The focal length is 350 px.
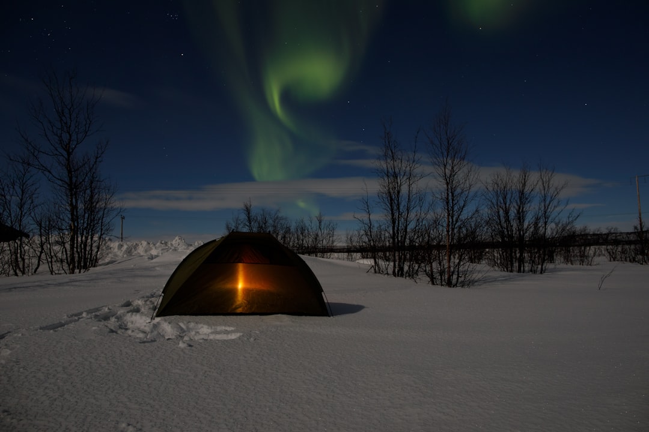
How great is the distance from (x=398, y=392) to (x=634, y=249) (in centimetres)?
2758

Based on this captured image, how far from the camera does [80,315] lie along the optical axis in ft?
17.6

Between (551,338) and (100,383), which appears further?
(551,338)

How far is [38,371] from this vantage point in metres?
3.18

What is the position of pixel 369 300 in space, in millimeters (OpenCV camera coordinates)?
(963, 1829, 7531)

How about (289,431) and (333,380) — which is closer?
(289,431)

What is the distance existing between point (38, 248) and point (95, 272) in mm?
13091

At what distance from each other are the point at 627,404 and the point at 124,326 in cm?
554

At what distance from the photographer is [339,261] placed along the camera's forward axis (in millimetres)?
18547

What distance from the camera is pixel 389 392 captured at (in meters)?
2.88

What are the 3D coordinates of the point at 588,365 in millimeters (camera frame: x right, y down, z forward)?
(2627, 1495, 3492)

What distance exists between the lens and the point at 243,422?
2.39 m

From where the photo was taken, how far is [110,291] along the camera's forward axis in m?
8.24

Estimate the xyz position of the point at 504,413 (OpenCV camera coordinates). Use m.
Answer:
(1.29, 1.42, 2.52)

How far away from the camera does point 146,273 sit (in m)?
12.0

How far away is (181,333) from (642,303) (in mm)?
9105

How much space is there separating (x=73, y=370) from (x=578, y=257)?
28646 millimetres

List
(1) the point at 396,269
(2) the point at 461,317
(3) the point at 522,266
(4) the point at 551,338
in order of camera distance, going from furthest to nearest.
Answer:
(3) the point at 522,266, (1) the point at 396,269, (2) the point at 461,317, (4) the point at 551,338

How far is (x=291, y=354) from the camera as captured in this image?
3.84m

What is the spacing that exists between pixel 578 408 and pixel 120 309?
20.2 feet

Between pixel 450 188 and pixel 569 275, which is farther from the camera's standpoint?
pixel 569 275

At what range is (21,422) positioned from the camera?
2.34 meters

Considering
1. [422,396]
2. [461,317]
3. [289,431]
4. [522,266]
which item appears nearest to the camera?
[289,431]
